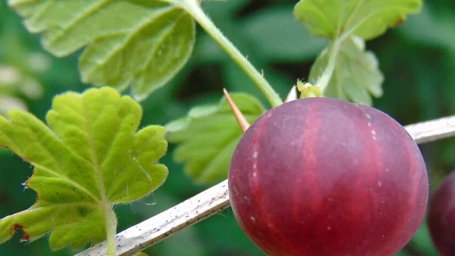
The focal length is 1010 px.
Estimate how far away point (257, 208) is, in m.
0.08
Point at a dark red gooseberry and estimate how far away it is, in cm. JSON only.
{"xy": [329, 193], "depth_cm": 8.0}
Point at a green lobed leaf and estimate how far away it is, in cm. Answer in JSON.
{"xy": [71, 163], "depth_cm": 9.0}
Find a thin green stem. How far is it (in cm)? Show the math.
Location: (235, 55)
Edges: (189, 5), (280, 103)
Size in the image = sqrt((280 - 189)^2 + (103 - 5)^2) = 134 px
Physical size ≈ 1.3 cm
Distance from the camera = focal length * physical size / size in the image = 1010 * 1.3 / 134 = 9.8 cm
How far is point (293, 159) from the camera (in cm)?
8.1
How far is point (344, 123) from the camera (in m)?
0.08
